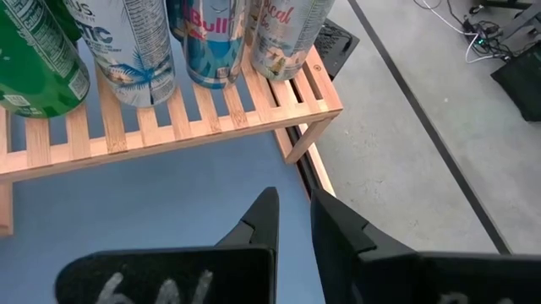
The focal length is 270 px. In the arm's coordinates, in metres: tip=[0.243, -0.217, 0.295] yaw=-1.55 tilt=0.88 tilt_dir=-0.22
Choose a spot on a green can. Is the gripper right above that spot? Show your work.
Green can: pixel (44, 72)
Going straight down, the gripper lands at: (222, 266)
Gap right in the picture: about -0.151 m
Gap up in the picture: about 0.097 m
Picture right, in the arm's axes = (cos(yaw), sin(yaw)) = (cos(-1.55), sin(-1.55)) = (0.021, -1.000)
Picture up, in the arm's axes = (-sin(yaw), cos(yaw)) = (1.000, 0.021)
Move = gap right * picture right + gap up * picture up = -0.151 * (0.021, -1.000) + 0.097 * (1.000, 0.021) = (0.094, 0.153) m
Goal = tip + move = (0.243, -0.217) + (0.094, 0.153) = (0.337, -0.064) m
Length of the move = sqrt(0.094^2 + 0.153^2) = 0.180 m
Lined up (within 0.02 m)? 0.180 >= 0.02, so no
